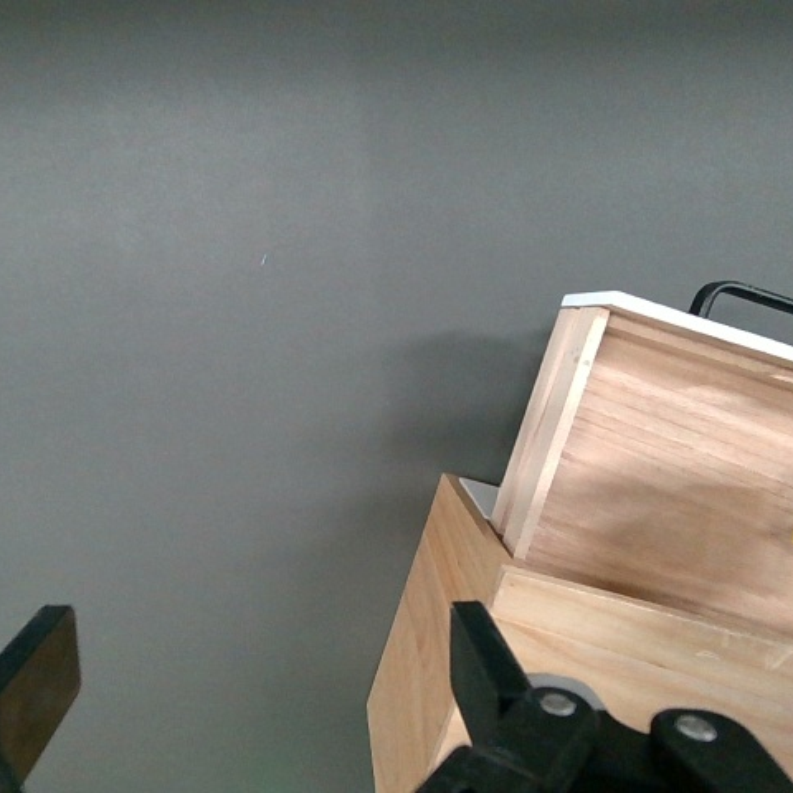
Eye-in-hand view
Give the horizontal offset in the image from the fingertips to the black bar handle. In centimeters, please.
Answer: Should be 31.5 cm to the right.
